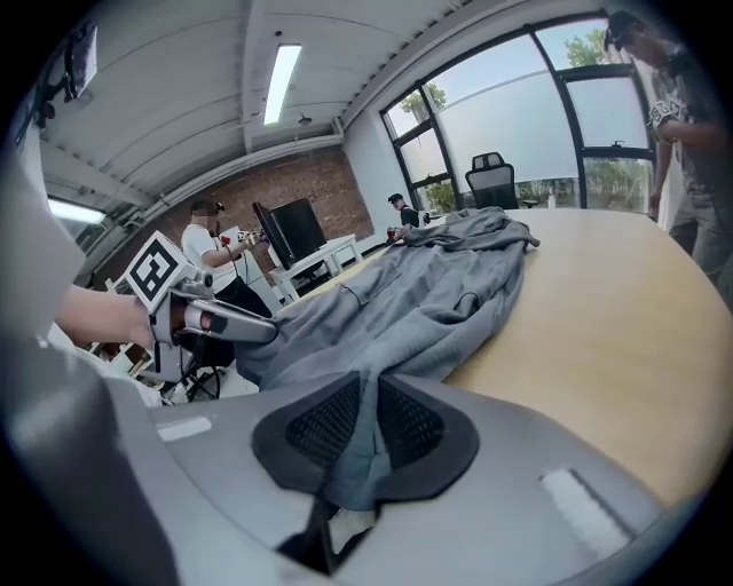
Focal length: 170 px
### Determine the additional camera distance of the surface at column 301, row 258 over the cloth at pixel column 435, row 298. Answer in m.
1.16 m

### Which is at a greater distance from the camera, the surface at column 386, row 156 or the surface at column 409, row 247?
The surface at column 386, row 156

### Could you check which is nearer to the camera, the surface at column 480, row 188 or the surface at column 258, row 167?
The surface at column 480, row 188

